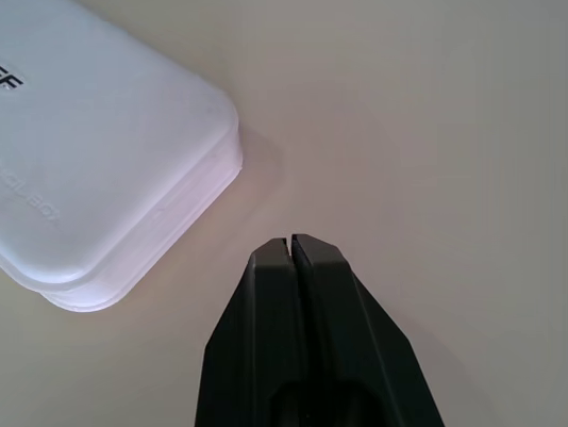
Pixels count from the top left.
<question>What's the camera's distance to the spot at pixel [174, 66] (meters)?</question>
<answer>roughly 0.126 meters</answer>
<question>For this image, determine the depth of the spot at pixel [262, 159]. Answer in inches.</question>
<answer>roughly 5.6 inches</answer>
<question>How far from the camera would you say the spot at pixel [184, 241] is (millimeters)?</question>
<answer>roughly 129 millimeters</answer>
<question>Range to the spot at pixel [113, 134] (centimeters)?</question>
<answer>roughly 11.3 centimeters</answer>
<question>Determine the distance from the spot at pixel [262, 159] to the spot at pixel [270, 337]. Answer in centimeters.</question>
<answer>roughly 8.8 centimeters</answer>
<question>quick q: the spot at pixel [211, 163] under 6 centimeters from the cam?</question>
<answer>no</answer>
